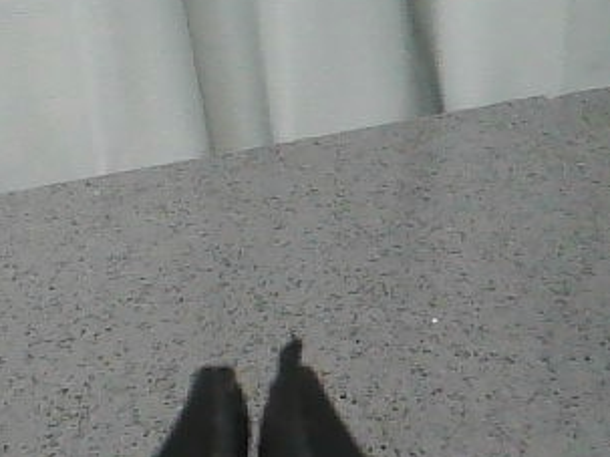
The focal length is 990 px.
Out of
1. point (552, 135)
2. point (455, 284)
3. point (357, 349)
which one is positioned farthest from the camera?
point (552, 135)

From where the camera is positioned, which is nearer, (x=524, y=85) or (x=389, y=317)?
(x=389, y=317)

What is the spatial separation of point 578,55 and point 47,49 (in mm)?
331

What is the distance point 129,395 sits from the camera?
424 millimetres

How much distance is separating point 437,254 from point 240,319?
10.7 cm

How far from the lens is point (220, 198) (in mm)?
561

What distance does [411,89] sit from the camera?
641 mm

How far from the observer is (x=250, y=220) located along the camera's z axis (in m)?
0.539

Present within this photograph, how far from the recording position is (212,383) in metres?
0.106

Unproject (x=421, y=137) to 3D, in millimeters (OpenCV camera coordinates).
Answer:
(71, -56, 609)

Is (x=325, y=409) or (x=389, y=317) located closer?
(x=325, y=409)

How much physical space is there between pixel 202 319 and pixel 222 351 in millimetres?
26

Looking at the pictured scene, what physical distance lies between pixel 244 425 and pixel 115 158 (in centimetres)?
50.2

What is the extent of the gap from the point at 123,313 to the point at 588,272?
22.1cm

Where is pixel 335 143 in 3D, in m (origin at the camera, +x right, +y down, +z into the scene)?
(0.019, -0.052, 0.608)

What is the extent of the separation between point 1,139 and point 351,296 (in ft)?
0.818

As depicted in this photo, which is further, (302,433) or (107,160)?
(107,160)

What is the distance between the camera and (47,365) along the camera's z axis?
0.443m

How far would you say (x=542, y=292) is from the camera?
0.470 metres

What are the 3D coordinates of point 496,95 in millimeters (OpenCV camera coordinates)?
(123, -86, 641)

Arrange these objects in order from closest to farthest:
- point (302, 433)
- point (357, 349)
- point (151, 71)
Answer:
1. point (302, 433)
2. point (357, 349)
3. point (151, 71)

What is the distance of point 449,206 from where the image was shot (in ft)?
1.771

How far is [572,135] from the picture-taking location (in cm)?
59.9
